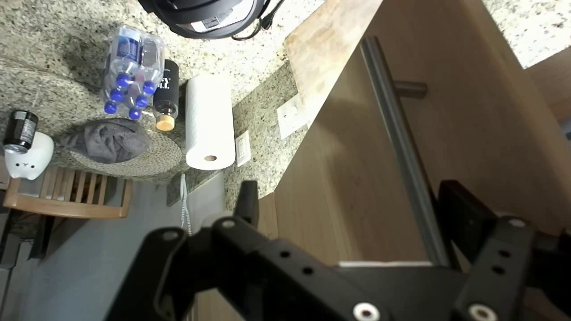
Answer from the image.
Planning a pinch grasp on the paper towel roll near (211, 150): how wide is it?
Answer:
15.1 centimetres
